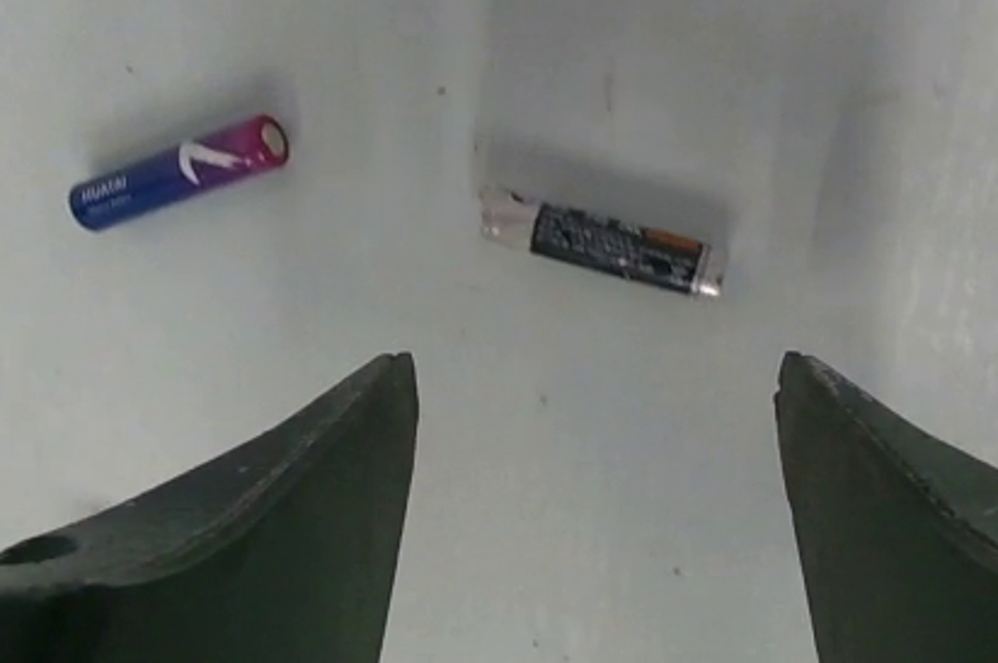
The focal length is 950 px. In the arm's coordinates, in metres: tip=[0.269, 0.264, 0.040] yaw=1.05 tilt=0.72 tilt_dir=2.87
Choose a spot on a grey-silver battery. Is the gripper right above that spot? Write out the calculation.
Grey-silver battery: pixel (604, 243)
Where the gripper would land: (624, 339)
Gap right in the picture ≈ -0.002 m
Gap up in the picture ≈ 0.018 m
Picture right, in the arm's axes = (cos(yaw), sin(yaw)) = (cos(1.05), sin(1.05)) = (0.498, 0.867)
Picture up, in the arm's axes = (-sin(yaw), cos(yaw)) = (-0.867, 0.498)
Move = gap right · picture right + gap up · picture up = -0.002 · (0.498, 0.867) + 0.018 · (-0.867, 0.498) = (-0.017, 0.007) m
Target = tip + move = (0.269, 0.264) + (-0.017, 0.007) = (0.252, 0.271) m
Distance to move = √((-0.017)² + 0.007²) = 0.018 m
Lined up (within 0.02 m)? 0.018 < 0.02, so yes
